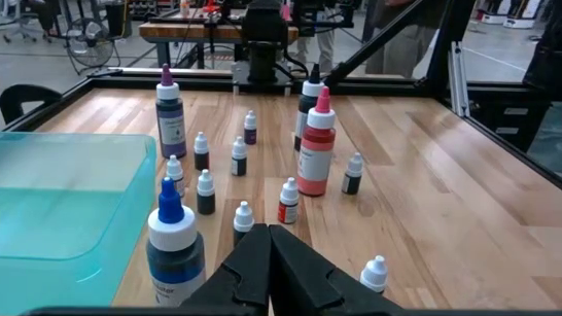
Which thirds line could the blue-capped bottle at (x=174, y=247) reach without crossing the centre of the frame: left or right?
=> left
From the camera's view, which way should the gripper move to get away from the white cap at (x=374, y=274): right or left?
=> left
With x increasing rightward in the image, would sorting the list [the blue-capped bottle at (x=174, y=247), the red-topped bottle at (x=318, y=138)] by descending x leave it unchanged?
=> no
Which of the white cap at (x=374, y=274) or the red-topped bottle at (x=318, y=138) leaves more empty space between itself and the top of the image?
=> the white cap
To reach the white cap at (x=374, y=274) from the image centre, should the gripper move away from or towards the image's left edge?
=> away from
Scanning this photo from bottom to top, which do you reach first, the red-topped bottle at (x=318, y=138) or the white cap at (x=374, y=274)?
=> the white cap
